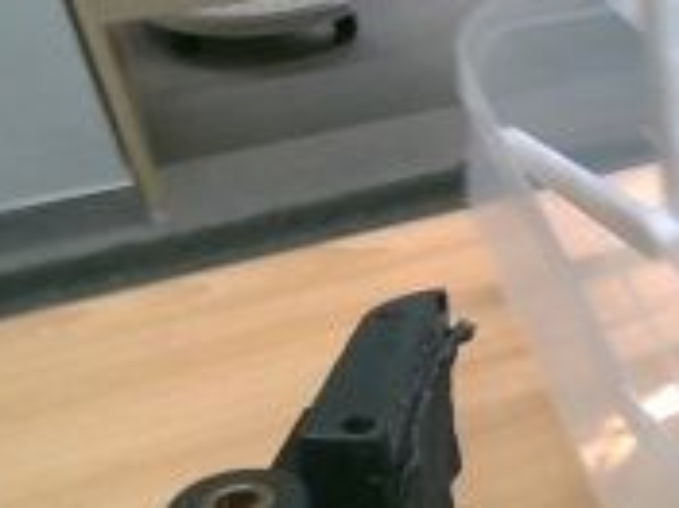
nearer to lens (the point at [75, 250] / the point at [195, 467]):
the point at [195, 467]
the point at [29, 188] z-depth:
1412 millimetres
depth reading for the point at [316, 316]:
386 millimetres
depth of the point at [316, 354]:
367 millimetres
